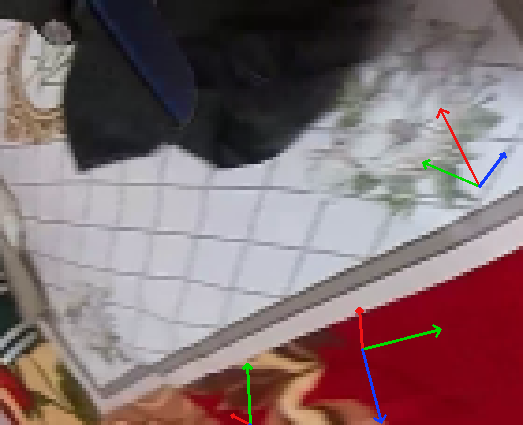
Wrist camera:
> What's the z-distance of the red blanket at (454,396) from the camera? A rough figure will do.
Approximately 38 cm.
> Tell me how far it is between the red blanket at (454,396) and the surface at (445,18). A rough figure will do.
Approximately 35 cm.
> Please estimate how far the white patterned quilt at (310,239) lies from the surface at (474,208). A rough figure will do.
Approximately 15 cm.
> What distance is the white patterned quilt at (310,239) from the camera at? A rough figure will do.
Approximately 40 cm.
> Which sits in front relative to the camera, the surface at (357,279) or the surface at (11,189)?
The surface at (357,279).
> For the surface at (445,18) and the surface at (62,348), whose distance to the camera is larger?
The surface at (62,348).
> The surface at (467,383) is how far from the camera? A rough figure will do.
Approximately 36 cm.
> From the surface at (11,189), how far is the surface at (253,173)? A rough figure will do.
Approximately 46 cm.
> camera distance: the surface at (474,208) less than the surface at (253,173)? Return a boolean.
True
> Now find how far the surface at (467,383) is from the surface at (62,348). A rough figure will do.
Approximately 66 cm.
